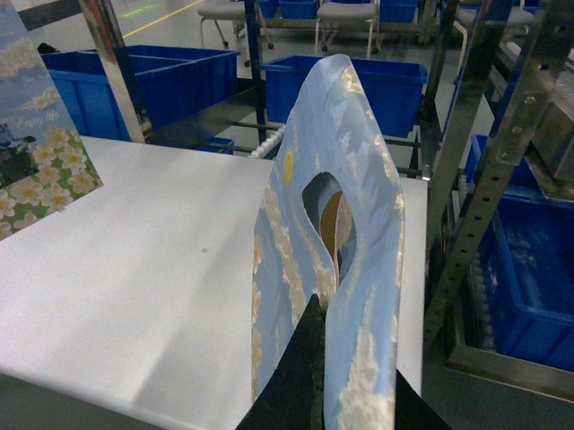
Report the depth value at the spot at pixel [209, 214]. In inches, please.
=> 23.7 inches
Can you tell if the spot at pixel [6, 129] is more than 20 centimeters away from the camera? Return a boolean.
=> true
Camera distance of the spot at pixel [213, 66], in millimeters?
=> 1204 millimeters
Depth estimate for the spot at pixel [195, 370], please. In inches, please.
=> 15.6 inches
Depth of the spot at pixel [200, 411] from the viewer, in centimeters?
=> 36.4 centimeters
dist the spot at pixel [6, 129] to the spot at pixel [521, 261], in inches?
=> 47.1 inches
